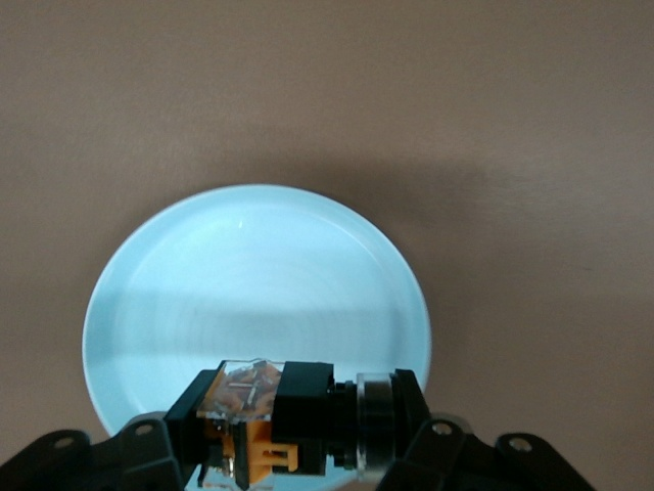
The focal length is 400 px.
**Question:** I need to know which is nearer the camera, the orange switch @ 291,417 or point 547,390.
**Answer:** The orange switch @ 291,417.

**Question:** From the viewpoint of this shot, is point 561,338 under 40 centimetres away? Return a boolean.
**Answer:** True

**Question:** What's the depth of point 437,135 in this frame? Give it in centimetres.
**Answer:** Roughly 21.9 centimetres.

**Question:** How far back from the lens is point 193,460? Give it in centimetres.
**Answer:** Roughly 12.6 centimetres.

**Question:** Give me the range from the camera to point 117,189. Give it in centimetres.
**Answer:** Roughly 20.6 centimetres.

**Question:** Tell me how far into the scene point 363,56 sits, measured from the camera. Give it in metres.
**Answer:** Roughly 0.207 metres.

